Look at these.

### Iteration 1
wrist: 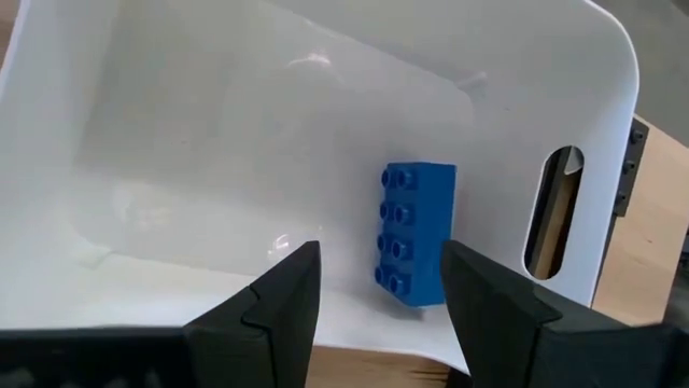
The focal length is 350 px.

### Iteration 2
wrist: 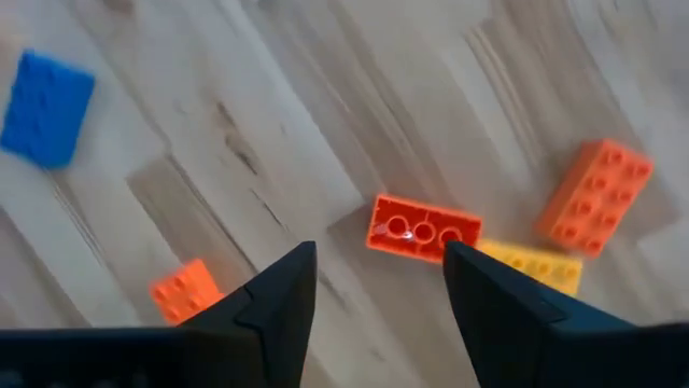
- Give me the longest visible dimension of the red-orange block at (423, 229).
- 2.6 in

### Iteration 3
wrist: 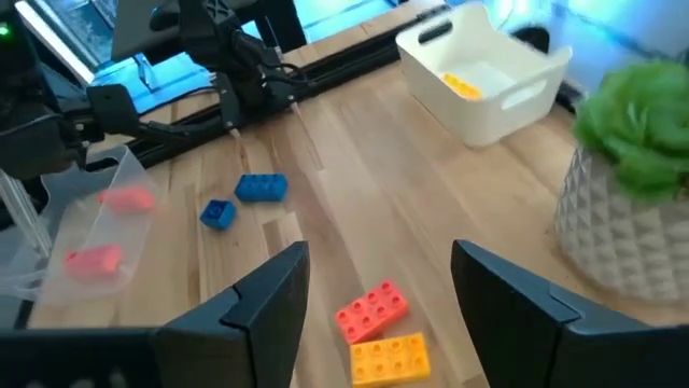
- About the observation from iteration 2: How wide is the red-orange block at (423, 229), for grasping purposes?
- 1.3 in
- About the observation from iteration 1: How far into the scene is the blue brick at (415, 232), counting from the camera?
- 6.4 in
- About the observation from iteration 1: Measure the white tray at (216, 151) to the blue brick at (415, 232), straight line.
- 3.9 in
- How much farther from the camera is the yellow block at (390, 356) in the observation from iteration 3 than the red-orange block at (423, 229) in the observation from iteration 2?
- 3.1 in
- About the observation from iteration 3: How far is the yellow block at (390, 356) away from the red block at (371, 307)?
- 1.8 in
